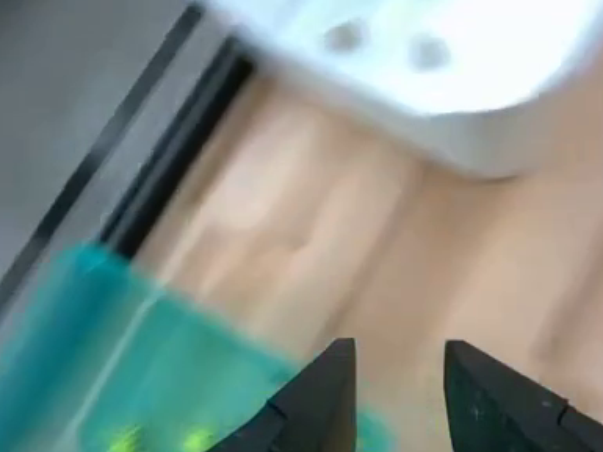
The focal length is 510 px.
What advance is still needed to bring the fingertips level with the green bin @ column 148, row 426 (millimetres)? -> Still 138 millimetres.
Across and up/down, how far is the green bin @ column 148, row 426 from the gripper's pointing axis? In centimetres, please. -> To center the green bin @ column 148, row 426 on the tool axis, the gripper moves 12.6 centimetres left and 12.0 centimetres down.
